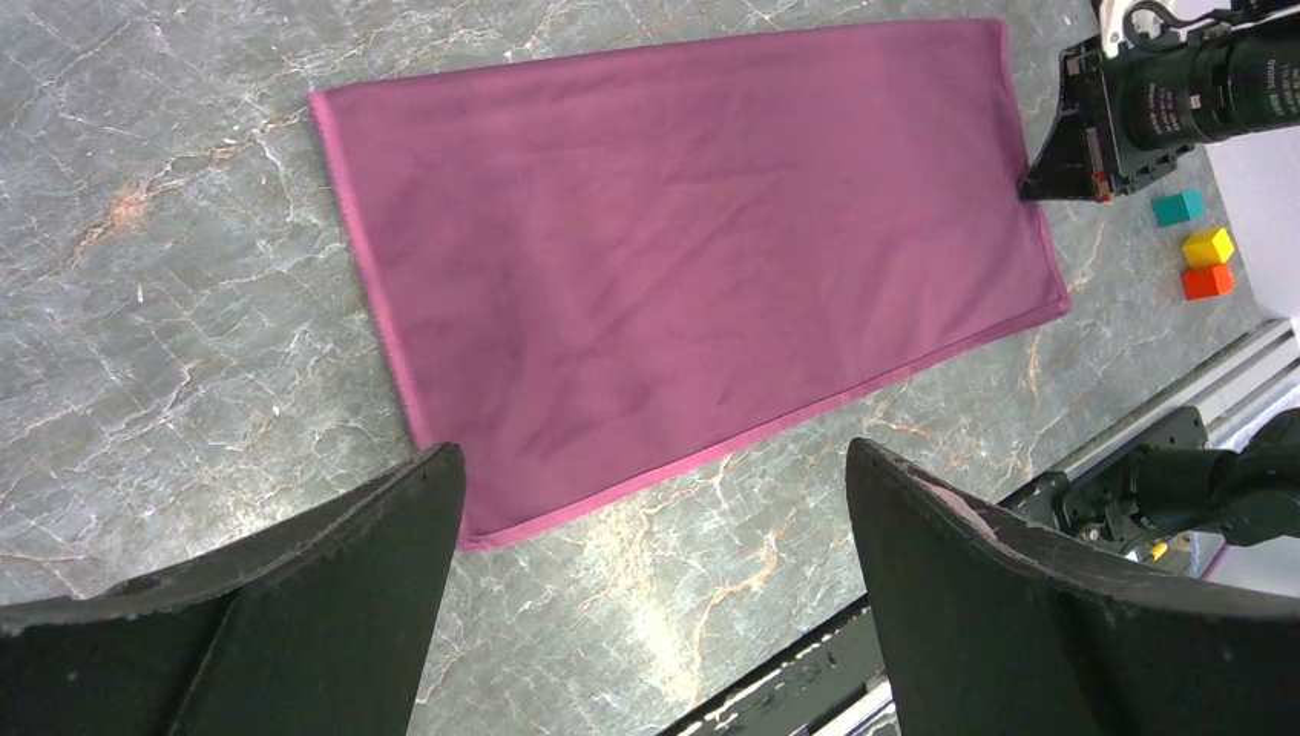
| the cloth at <689, 233> width (real) | 24 centimeters. |
| the cloth at <689, 233> depth estimate | 39 centimeters. |
